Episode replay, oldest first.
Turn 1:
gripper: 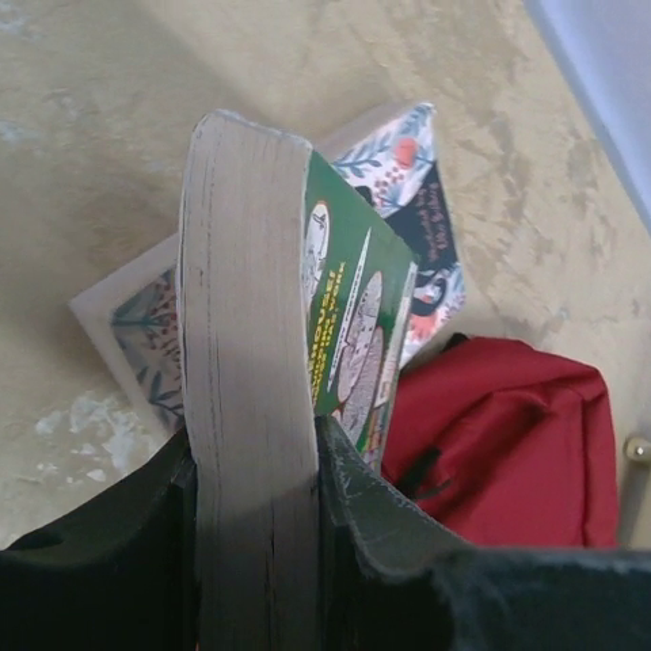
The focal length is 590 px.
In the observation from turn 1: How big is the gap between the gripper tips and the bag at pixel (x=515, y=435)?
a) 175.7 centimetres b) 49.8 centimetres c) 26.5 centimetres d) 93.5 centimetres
c
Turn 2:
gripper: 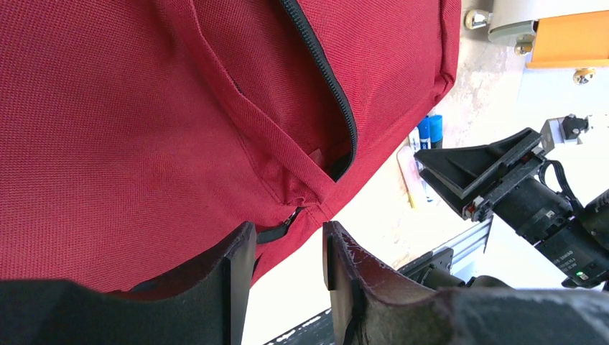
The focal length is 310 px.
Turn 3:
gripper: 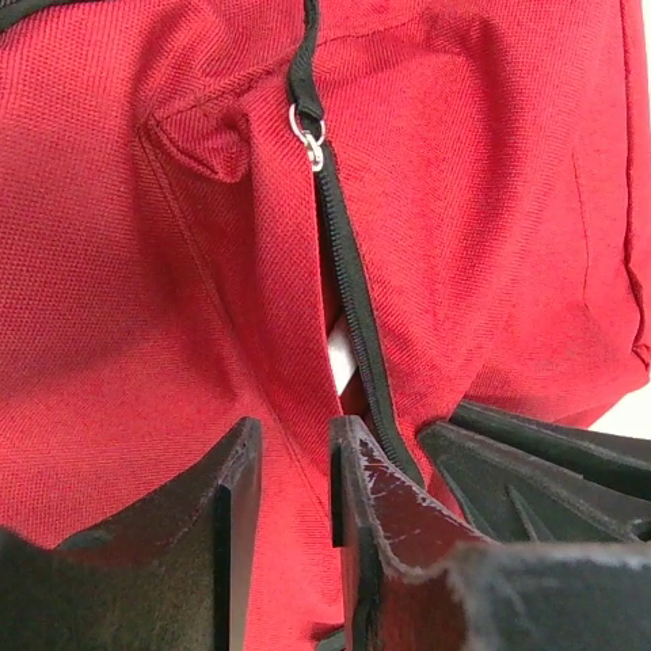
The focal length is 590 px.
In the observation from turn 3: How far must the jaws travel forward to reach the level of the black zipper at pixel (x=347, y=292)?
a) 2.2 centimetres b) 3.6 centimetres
b
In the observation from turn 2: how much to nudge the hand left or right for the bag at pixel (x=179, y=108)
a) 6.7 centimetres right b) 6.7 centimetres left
b
